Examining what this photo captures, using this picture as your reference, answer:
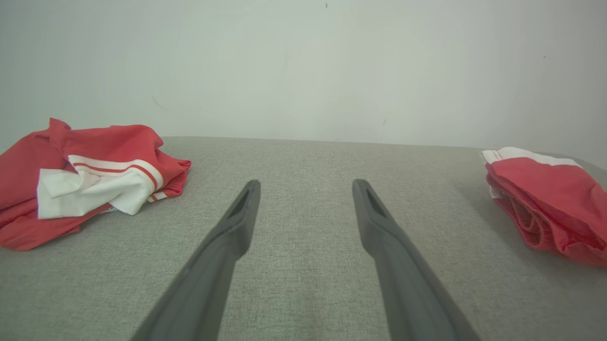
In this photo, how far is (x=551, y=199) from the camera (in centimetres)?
21.5

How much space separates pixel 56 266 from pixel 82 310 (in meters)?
0.06

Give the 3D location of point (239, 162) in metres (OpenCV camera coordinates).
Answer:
(-0.095, -0.028, 0.350)

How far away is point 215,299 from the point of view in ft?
0.21

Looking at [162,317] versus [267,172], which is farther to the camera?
[267,172]

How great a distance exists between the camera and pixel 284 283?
0.19 metres

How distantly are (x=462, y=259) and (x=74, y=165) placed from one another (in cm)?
39.7

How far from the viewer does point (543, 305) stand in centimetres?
18.6

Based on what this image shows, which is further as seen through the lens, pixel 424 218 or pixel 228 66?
pixel 228 66

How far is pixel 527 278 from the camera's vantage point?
207mm

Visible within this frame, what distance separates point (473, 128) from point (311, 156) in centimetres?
53.9

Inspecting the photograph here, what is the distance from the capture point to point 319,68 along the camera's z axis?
0.54m

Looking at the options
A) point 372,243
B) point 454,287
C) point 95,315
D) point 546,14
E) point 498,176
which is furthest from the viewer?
point 546,14

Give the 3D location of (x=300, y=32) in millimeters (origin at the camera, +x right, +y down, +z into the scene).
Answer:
(-2, -328, 503)

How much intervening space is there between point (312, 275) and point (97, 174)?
24.4cm

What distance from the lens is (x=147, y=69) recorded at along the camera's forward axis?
52.4 cm

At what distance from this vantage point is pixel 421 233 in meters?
0.24

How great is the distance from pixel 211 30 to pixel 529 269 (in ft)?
2.15

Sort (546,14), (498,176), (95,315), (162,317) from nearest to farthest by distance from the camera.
(162,317) → (95,315) → (498,176) → (546,14)

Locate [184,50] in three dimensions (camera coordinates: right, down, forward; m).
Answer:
(-0.265, -0.294, 0.510)

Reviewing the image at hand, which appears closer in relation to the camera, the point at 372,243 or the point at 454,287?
the point at 372,243

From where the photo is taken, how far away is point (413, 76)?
21.95 inches

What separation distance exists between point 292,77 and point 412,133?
1.173 feet
